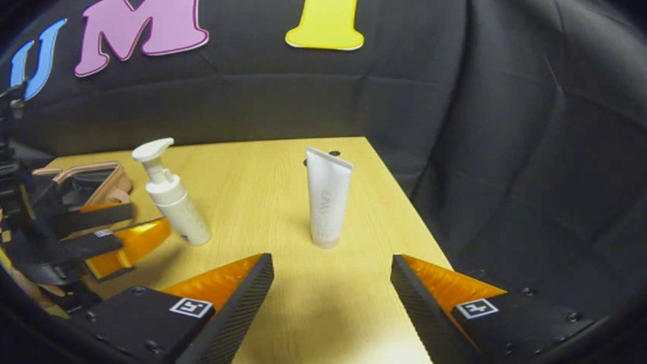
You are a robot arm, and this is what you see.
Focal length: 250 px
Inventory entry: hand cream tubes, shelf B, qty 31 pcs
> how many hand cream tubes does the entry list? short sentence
The entry lists 31 pcs of hand cream tubes.
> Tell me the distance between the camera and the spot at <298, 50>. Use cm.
44.6
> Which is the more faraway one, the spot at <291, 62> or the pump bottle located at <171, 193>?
spot at <291, 62>
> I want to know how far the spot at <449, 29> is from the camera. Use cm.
45.1
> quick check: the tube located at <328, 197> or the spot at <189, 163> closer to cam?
tube located at <328, 197>
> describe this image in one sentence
A wrist-camera view shows a white tube and a white pump bottle on a light wood table, with black and orange grippers in view and colorful letters on a dark cloth behind.
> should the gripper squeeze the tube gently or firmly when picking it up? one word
Gently
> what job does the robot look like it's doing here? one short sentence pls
It looks like it's handling toiletry containers on a table.
